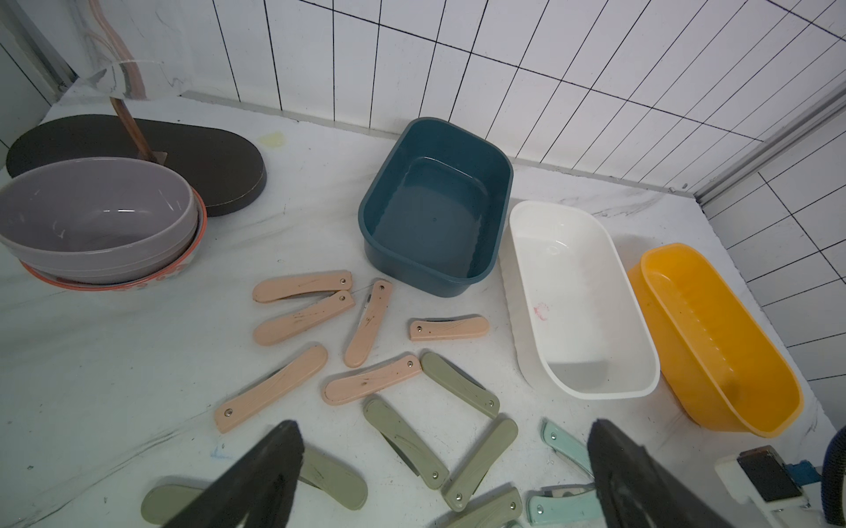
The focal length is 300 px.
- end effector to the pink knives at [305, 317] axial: 7in
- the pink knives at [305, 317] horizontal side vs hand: left
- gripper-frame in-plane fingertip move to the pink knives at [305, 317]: left by 5in and down by 4in
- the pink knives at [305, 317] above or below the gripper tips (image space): above
